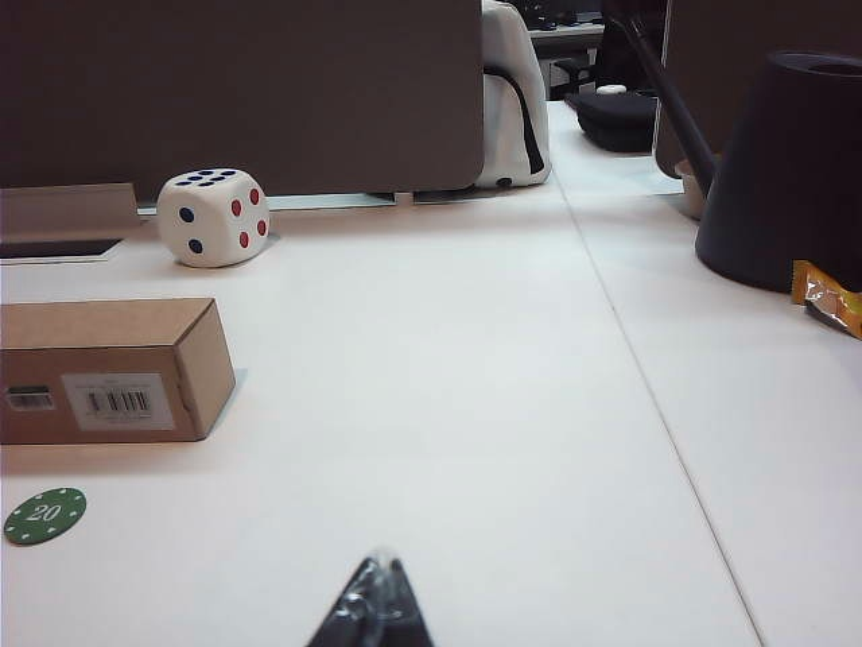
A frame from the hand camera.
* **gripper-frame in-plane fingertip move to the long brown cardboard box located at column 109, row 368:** left 18.4 centimetres, down 12.5 centimetres
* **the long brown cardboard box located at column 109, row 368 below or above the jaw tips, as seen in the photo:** above
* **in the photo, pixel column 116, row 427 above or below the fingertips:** above
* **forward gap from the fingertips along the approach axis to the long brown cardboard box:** 22.0 centimetres
